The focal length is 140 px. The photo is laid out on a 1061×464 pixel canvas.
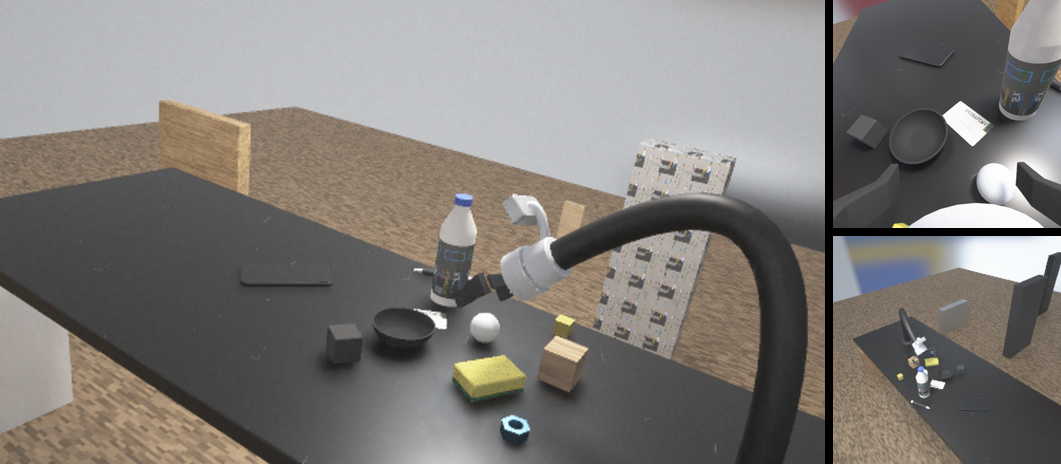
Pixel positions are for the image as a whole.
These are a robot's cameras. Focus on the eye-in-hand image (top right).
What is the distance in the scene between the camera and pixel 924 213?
197mm

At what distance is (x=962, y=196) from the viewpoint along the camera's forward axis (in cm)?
19.9

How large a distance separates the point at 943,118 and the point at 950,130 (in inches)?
1.28

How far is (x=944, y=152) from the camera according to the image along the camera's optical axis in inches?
9.48

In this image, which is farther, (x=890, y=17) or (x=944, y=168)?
(x=890, y=17)

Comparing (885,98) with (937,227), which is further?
(885,98)

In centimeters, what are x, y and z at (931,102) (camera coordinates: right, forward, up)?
(-3.4, 31.0, 2.4)

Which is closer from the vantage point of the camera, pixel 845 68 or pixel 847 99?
pixel 847 99

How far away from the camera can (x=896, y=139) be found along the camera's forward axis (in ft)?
0.819

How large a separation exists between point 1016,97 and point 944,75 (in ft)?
0.636

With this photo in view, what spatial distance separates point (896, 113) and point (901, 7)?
672 millimetres

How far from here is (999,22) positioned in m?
0.445

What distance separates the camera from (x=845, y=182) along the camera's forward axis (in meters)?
0.245

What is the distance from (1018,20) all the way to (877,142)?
11.20 inches

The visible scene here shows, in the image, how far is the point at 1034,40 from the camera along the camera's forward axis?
140mm

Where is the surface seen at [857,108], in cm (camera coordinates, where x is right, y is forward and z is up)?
(-21.5, 34.7, 1.4)

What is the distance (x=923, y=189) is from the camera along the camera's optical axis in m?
0.214
